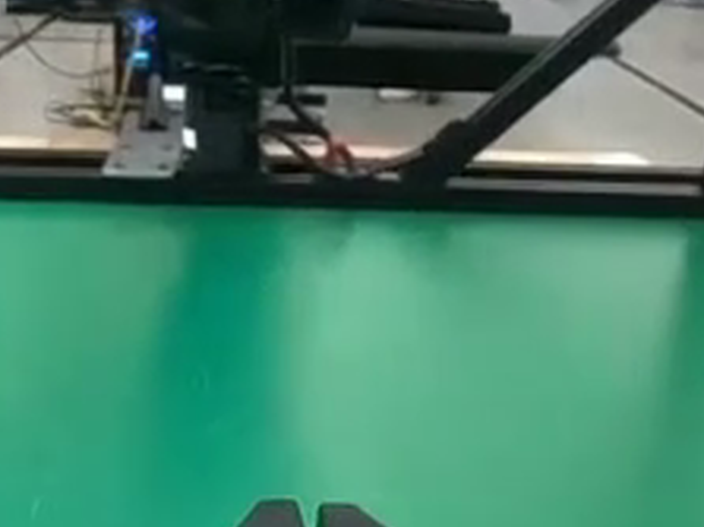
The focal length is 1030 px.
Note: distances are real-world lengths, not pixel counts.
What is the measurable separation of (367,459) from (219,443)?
2.43 inches

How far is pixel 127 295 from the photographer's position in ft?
1.823

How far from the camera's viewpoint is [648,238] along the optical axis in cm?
70.5

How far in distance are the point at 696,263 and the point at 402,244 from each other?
0.182 metres

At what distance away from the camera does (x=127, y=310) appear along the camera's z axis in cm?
53.7

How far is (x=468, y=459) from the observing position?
42.4 centimetres

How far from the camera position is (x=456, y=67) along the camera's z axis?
1.075 m

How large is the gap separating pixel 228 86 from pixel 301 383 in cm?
29.3

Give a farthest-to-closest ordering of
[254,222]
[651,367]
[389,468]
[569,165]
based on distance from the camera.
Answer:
[569,165]
[254,222]
[651,367]
[389,468]

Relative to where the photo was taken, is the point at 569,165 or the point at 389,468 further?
the point at 569,165

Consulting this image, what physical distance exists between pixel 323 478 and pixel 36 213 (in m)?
0.356

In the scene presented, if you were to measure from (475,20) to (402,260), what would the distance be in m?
0.528

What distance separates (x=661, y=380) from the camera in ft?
1.680

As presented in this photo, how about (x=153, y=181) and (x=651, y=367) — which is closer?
(x=651, y=367)

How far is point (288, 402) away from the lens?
1.501 ft

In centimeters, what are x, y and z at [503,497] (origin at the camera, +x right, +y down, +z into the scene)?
(5.8, 9.1, 40.0)

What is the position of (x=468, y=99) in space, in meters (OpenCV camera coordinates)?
(0.114, -0.165, 1.090)

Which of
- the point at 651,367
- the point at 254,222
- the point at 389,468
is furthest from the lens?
the point at 254,222

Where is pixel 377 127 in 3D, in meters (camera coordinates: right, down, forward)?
(0.017, -0.105, 0.833)

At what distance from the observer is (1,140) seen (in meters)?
0.789

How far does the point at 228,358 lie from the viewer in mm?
494

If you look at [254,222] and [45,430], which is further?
[254,222]
